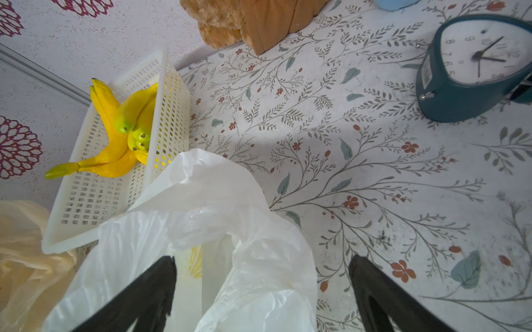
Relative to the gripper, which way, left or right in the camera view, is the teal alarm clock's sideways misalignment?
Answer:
right
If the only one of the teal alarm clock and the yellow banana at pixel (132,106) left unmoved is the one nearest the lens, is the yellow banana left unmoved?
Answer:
no
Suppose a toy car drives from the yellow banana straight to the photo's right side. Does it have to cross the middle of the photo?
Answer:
yes
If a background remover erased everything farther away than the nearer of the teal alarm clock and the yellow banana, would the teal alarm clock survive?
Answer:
yes
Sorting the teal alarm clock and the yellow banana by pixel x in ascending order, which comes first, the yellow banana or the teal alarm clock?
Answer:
the yellow banana
